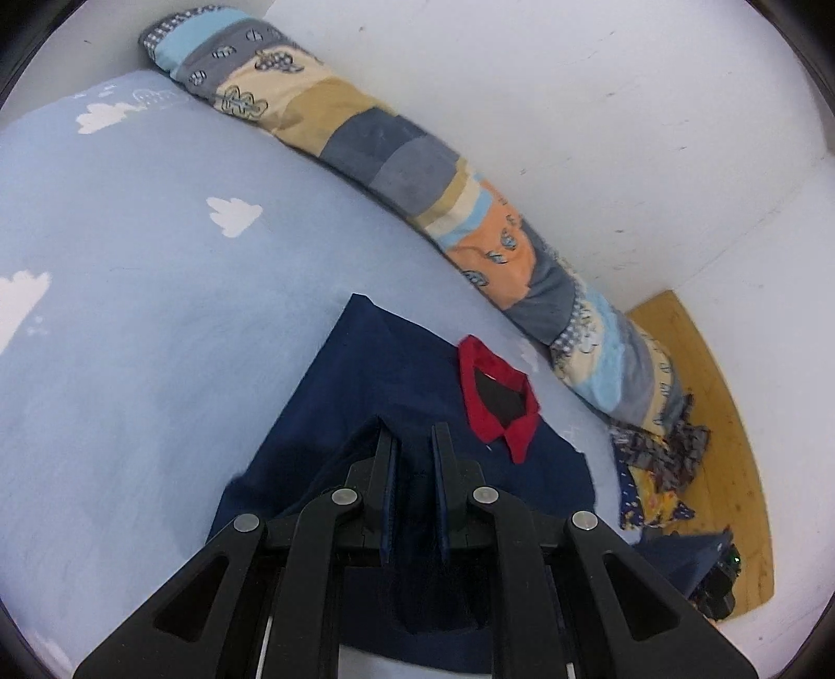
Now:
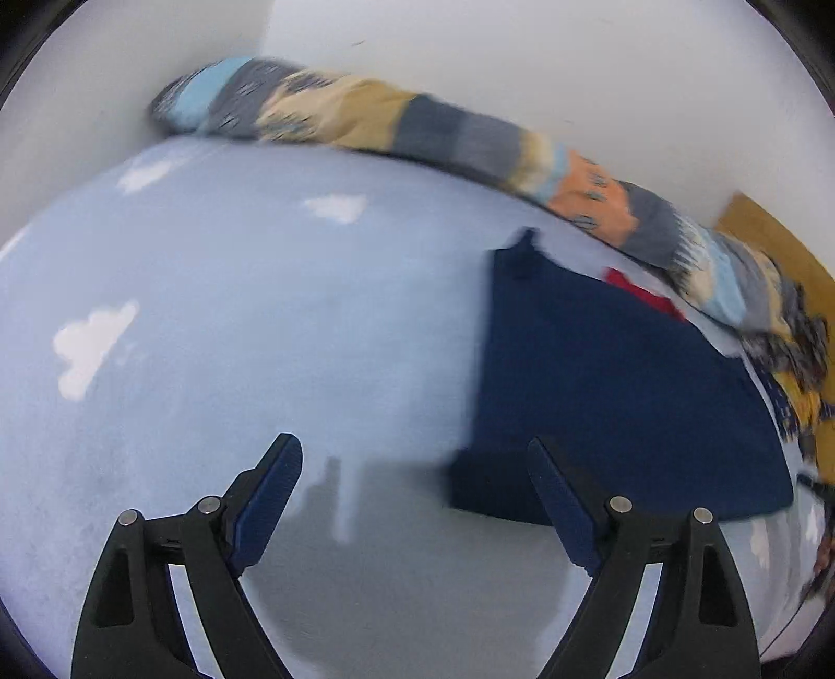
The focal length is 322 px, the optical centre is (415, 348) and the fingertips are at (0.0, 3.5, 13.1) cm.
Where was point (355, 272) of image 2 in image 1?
[219, 292]
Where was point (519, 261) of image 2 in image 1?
[366, 312]
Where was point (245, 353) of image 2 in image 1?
[117, 349]
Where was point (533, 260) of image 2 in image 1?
[384, 316]
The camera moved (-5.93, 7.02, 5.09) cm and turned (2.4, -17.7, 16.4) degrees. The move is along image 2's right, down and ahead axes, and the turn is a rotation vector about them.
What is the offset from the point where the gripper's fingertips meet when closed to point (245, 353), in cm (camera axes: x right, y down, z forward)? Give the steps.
In image 1: (117, 349)
Lens distortion: too large to triangulate
Estimated depth: about 19.4 cm
Right of the camera: about -11.4 cm
Down from the camera: about 0.3 cm
From the fingertips = (right, down, depth) - fingertips = (-11.4, 0.3, 19.4) - (0.0, 3.5, 13.1) = (-11.4, -3.2, 6.3) cm
If I closed now, would that point be between the fingertips? no
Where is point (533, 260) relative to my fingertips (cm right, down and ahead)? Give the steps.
In image 1: (384, 316)
Lens distortion: too large to triangulate
Estimated depth: about 32.5 cm
Right of the camera: about 12.9 cm
Down from the camera: about -9.6 cm
From the fingertips = (right, down, depth) - fingertips = (12.9, -9.6, 32.5) - (0.0, 3.5, 13.1) = (12.9, -13.1, 19.4) cm
If I closed now, would that point be between the fingertips? no
